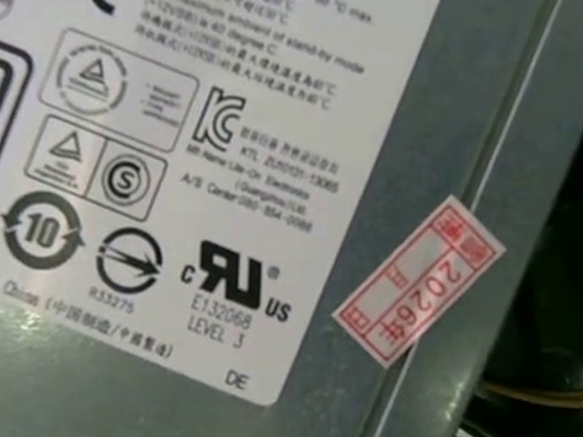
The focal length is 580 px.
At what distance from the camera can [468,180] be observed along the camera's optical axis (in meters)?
0.051

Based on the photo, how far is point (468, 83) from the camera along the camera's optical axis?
0.169 feet

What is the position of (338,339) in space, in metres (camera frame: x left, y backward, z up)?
(-0.004, -0.050, -0.011)

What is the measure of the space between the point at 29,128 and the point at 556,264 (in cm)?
19.2

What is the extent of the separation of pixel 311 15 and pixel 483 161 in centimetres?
2.0

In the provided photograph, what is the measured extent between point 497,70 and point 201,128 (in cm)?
2.7

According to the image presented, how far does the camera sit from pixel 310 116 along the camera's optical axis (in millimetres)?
52

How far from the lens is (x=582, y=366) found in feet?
0.656

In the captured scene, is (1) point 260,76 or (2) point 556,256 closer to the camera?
(1) point 260,76

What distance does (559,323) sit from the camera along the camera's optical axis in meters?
0.201

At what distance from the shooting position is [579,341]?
0.200 metres

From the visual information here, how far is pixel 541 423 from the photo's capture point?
0.644ft

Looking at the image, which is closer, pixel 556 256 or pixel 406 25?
pixel 406 25

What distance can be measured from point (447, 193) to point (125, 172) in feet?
0.093

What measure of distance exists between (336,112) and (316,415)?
0.027 m

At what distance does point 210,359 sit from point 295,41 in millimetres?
29

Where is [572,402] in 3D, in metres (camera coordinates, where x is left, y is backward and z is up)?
(-0.071, -0.140, -0.047)

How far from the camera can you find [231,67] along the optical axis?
5.2 centimetres

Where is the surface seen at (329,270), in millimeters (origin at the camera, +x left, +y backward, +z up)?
(-3, -51, -5)

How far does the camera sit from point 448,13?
0.170 feet
